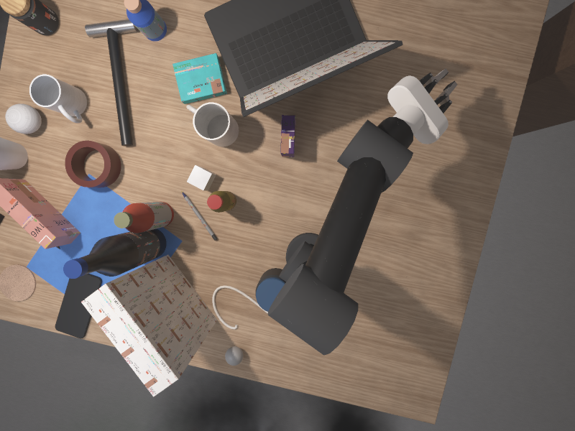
**Question:** Depth estimate for the ball at (233, 355), please. (Unit: meters)
**Answer:** ~0.841 meters

**Question:** Compute the depth of the bottle at (118, 254) in camera coordinates. (Unit: meters)
**Answer:** ~0.663 meters

**Question:** distance camera the hammer at (116, 69)
(Unit: meters)
**Answer:** ~0.826 meters

